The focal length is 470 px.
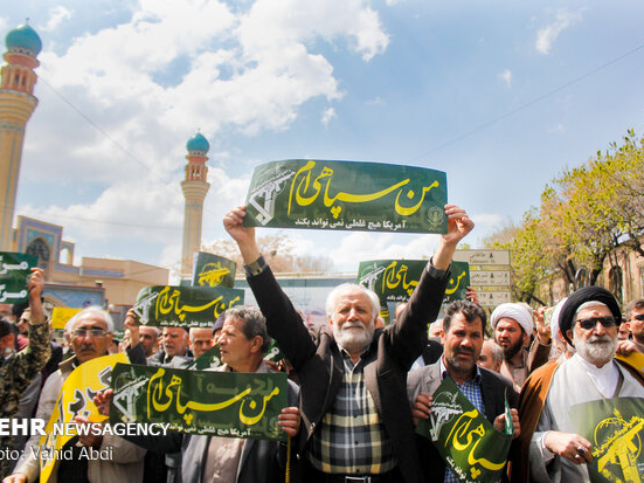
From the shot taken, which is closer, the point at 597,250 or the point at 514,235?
the point at 597,250

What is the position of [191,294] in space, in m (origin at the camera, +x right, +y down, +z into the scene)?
(-1.49, 0.60, 5.38)

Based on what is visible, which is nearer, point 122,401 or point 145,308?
point 122,401

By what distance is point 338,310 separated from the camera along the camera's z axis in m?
2.57

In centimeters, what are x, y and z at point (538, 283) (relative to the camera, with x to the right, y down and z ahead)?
(1137, 222, 2514)

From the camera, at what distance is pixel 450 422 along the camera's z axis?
2.35m

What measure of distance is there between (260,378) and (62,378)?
4.87ft

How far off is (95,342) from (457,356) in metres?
2.34

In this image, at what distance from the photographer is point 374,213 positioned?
2774 millimetres

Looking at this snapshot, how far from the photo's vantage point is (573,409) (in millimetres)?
2444

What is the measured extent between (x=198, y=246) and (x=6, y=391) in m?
49.3

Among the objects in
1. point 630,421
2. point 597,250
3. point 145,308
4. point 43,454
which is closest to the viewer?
point 630,421

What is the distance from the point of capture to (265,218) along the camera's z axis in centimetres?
266

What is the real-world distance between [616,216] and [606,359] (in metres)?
16.3

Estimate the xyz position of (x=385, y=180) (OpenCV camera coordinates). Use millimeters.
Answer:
(374, -360, 2816)

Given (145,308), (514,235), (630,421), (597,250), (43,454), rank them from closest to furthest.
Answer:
1. (630,421)
2. (43,454)
3. (145,308)
4. (597,250)
5. (514,235)

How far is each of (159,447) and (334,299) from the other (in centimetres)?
135

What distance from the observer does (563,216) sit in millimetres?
18363

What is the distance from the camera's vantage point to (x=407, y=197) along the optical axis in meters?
2.79

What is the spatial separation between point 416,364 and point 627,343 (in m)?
1.60

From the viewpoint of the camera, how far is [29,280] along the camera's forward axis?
3339 mm

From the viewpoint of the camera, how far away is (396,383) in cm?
240

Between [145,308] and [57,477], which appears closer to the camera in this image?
[57,477]
